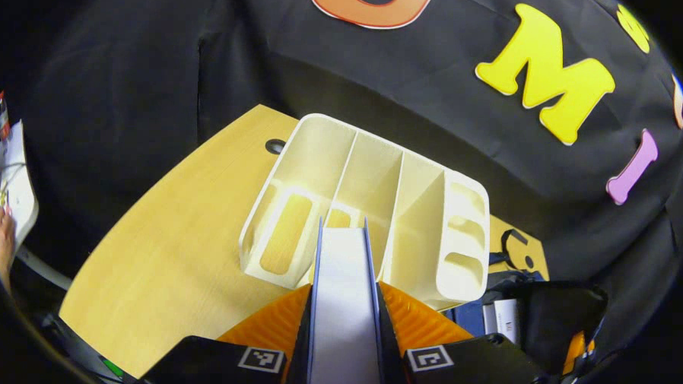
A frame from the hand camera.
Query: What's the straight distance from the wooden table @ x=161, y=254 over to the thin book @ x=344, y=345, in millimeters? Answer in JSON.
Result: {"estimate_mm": 356}
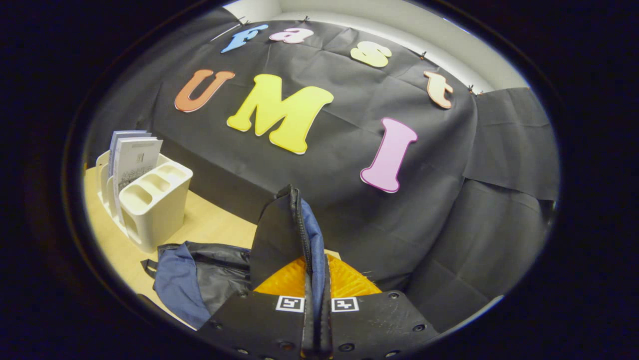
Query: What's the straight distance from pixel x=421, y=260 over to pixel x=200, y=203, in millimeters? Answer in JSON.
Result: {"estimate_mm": 1081}
